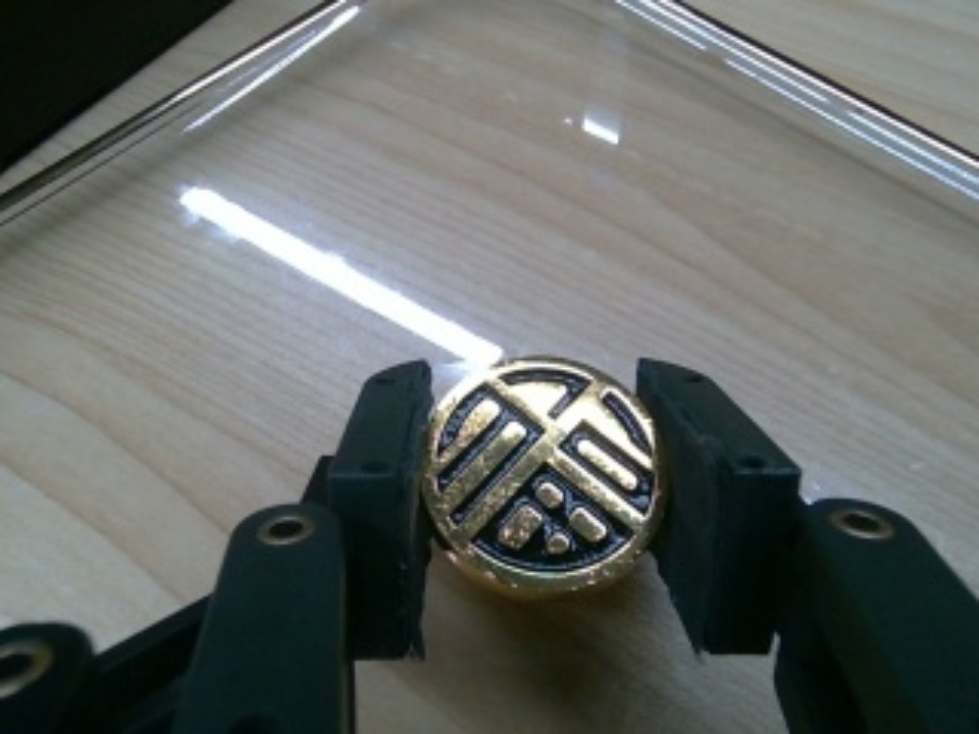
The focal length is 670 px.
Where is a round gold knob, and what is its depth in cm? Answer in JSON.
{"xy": [543, 466], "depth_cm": 8.3}
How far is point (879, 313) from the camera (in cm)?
13.8
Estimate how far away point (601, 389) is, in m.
0.087
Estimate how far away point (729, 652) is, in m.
0.074
